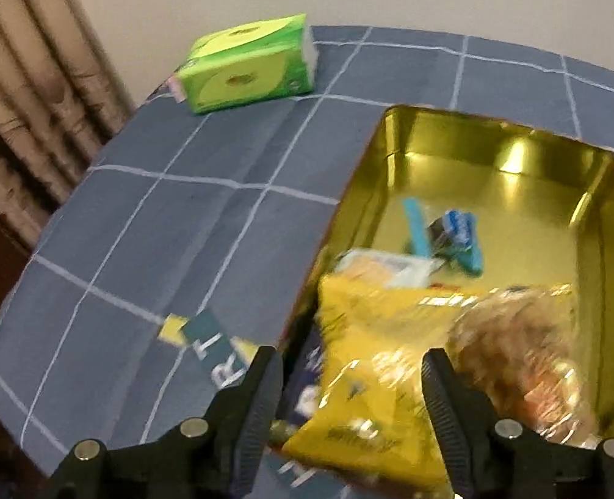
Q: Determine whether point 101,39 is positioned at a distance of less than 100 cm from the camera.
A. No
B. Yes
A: B
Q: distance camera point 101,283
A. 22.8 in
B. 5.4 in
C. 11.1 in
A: C
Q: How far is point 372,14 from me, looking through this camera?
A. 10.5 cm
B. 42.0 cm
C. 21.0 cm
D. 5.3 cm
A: B
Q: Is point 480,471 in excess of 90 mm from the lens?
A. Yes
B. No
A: B
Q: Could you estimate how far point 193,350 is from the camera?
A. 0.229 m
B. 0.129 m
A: A
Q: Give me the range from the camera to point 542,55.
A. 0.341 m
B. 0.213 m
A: A
